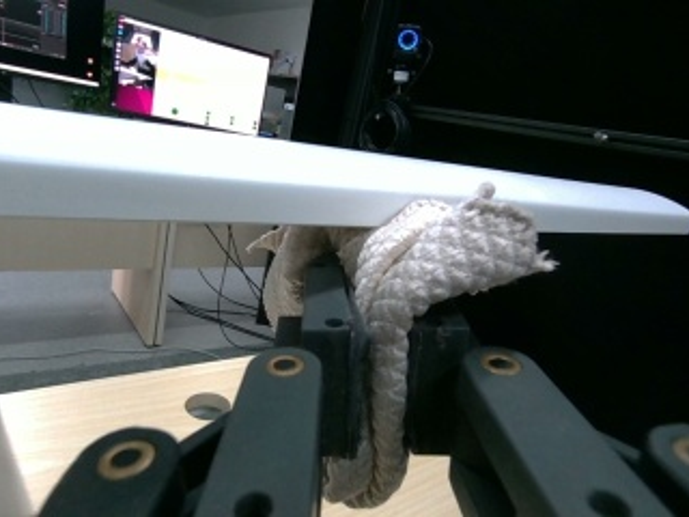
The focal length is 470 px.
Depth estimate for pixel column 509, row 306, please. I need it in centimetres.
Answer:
120.2
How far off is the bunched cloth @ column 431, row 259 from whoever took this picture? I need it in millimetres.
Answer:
82
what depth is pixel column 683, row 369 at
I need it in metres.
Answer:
0.929
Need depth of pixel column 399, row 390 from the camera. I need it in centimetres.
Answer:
8.2
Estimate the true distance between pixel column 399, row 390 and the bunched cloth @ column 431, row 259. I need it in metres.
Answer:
0.024
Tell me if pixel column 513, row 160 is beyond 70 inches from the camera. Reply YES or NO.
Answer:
NO
